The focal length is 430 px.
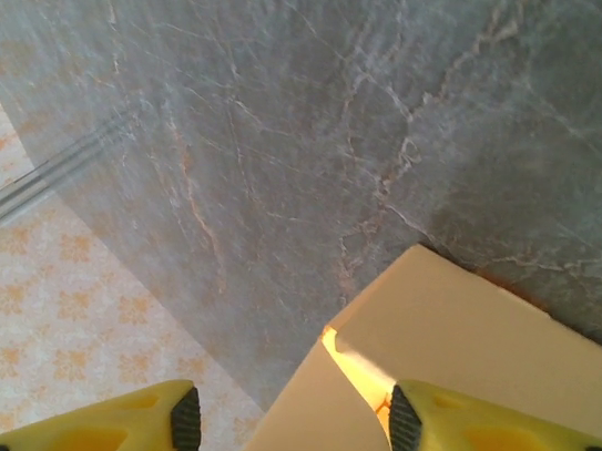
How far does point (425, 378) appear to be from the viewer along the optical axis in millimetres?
99

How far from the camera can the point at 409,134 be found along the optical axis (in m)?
0.106

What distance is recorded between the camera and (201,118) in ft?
0.568

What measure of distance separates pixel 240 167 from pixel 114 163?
171mm

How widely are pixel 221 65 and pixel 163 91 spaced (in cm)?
5.2

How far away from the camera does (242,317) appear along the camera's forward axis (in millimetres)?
351

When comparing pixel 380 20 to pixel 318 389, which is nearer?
pixel 380 20

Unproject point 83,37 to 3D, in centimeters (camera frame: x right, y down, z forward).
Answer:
(-10.2, -8.8, 20.0)

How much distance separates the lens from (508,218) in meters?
0.102

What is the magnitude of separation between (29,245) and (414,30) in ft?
2.469

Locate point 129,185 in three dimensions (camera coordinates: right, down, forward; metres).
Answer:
(-0.128, -0.030, 0.320)

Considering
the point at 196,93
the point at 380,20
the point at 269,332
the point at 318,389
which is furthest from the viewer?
the point at 269,332

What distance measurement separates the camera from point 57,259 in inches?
27.11

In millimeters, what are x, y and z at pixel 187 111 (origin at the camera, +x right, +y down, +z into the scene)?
(-47, -47, 178)

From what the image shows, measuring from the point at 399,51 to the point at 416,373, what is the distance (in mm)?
72

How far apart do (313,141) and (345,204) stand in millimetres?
24

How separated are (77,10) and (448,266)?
0.608ft

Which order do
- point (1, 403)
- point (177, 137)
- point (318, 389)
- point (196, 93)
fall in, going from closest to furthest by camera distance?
point (318, 389) < point (196, 93) < point (177, 137) < point (1, 403)

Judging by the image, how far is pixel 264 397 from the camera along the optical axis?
0.558 m

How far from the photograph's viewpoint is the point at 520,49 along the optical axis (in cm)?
7.6

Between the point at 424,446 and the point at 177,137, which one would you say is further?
the point at 177,137

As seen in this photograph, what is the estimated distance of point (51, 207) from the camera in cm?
70.6
